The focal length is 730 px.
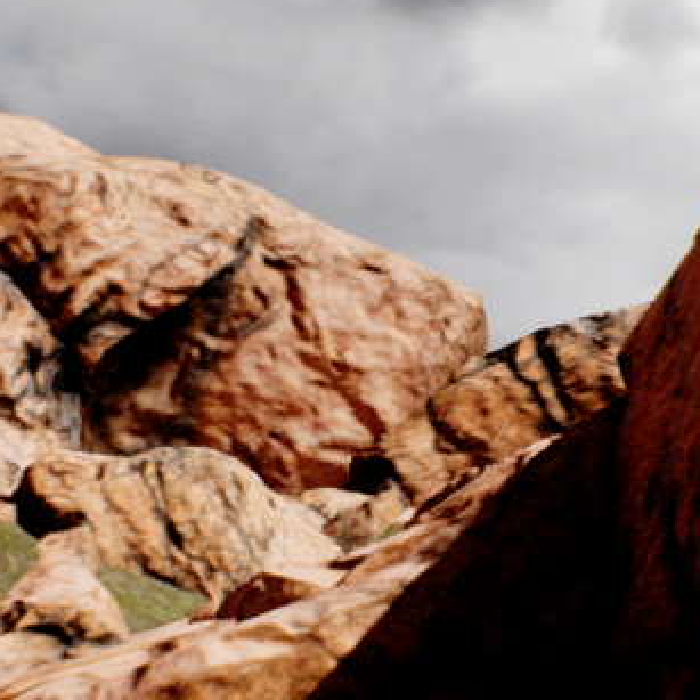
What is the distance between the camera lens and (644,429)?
1188 cm

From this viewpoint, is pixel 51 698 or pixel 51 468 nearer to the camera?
pixel 51 698

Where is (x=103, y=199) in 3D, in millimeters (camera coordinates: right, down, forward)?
(-11957, -7433, 39179)

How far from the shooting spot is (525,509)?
12.7 meters

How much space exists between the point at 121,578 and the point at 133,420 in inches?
609

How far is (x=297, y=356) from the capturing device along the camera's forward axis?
41.5 m

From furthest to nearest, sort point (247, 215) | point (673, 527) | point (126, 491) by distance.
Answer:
point (247, 215) > point (126, 491) > point (673, 527)

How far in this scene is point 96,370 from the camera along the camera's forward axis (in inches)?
1513

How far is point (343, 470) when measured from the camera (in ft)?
133

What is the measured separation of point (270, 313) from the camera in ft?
137

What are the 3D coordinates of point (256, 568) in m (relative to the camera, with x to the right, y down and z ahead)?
(-3.39, 8.36, 28.37)

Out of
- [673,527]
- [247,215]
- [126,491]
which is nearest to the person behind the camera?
[673,527]

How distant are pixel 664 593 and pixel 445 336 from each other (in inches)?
1380

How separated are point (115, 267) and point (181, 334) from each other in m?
4.96

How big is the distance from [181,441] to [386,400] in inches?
437

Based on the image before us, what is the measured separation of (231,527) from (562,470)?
59.4ft

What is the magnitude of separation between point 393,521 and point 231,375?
12306mm

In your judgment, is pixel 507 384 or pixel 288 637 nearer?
pixel 288 637

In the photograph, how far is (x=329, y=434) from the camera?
40771mm

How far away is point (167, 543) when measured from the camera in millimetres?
27017

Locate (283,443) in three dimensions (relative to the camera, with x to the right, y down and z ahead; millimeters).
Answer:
(-3338, 5117, 40296)

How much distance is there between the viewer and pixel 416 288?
4473cm

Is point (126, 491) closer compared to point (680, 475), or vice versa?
point (680, 475)
